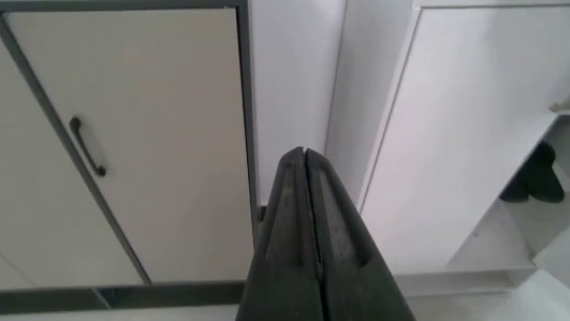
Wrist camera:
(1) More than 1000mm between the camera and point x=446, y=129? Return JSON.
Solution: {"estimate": false}
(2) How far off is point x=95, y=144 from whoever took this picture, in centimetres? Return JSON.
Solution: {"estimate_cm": 44.7}
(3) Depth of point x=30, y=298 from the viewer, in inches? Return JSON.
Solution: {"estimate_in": 30.5}
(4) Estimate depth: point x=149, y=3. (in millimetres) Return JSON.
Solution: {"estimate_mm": 336}
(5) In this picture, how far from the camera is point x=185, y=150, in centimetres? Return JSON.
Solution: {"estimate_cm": 46.7}
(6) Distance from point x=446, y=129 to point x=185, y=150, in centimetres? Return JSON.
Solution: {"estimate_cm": 34.9}
